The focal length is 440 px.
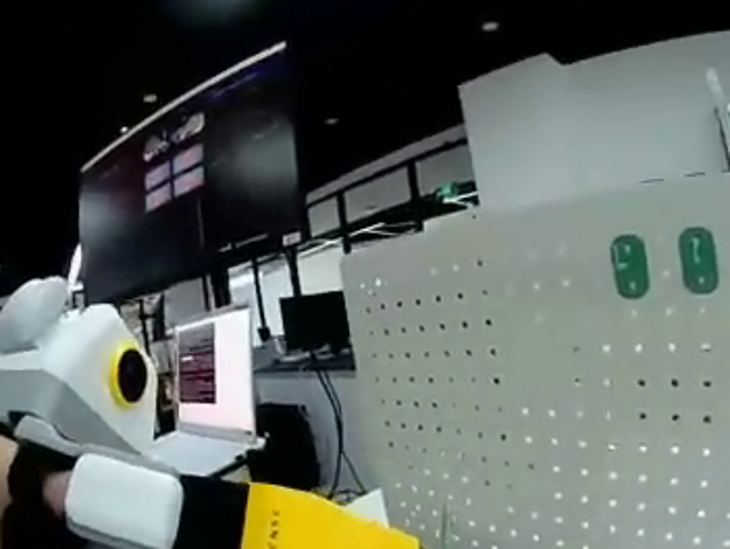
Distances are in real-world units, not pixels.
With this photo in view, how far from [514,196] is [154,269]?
256.8 cm

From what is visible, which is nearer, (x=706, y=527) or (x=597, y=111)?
(x=706, y=527)

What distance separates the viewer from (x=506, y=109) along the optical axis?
2.88 meters

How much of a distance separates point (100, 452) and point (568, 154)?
9.762 feet

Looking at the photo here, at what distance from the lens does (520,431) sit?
1.112ft

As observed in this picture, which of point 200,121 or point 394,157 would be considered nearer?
point 200,121

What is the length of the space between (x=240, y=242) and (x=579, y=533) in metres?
0.60

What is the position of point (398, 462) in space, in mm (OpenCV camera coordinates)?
(35, 211, 462)

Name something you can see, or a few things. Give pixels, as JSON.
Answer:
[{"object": "thin hook", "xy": [439, 543]}]

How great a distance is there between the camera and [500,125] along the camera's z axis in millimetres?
2921

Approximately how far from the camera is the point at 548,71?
266.9cm

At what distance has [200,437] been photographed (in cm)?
80.4

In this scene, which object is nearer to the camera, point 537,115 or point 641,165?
point 641,165

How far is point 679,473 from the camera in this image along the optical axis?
232 millimetres

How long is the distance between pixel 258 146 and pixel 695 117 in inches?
104.35

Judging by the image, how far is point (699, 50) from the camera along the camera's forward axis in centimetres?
192.7

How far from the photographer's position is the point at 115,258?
805 mm

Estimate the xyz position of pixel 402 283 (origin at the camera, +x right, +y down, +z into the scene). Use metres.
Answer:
(0.037, 0.009, 0.436)
